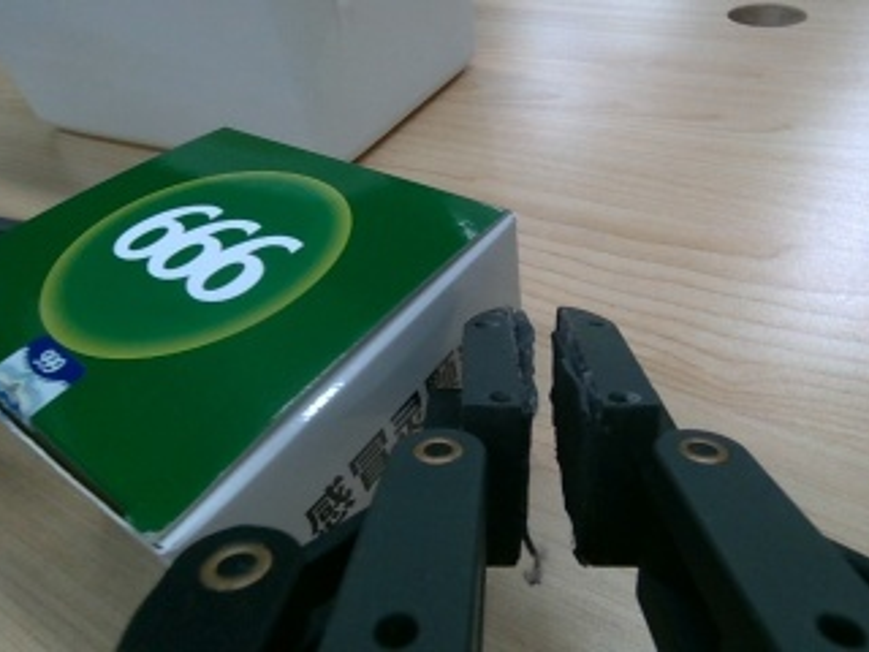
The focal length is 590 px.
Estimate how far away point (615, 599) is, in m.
0.128
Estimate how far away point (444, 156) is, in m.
0.281
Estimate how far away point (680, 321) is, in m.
0.188
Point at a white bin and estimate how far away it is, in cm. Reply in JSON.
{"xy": [226, 52], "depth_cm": 24.1}
